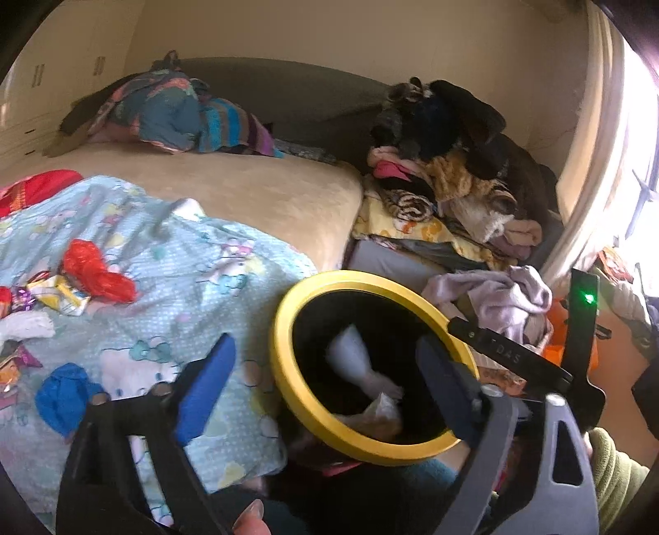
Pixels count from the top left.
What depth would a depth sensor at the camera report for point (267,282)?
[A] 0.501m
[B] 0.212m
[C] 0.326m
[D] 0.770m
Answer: C
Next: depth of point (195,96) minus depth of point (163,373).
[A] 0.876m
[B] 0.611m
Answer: B
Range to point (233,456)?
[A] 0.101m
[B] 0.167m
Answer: B
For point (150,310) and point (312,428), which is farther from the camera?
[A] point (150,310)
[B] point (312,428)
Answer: A
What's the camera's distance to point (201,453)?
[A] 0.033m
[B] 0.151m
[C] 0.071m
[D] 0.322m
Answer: B
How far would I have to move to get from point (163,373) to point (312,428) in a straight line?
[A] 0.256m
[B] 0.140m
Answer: B
